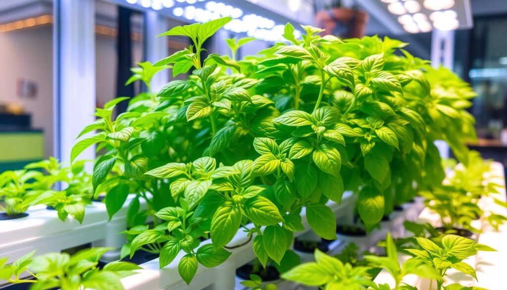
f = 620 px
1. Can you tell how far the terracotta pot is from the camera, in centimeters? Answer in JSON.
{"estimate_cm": 160}
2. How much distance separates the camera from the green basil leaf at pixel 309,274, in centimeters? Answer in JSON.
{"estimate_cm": 80}
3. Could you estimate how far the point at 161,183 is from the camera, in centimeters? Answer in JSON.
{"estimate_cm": 103}
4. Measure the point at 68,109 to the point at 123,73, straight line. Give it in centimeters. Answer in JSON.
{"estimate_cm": 26}
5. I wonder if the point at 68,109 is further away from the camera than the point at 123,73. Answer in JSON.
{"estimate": false}
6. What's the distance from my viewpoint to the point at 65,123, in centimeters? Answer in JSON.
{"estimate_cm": 145}
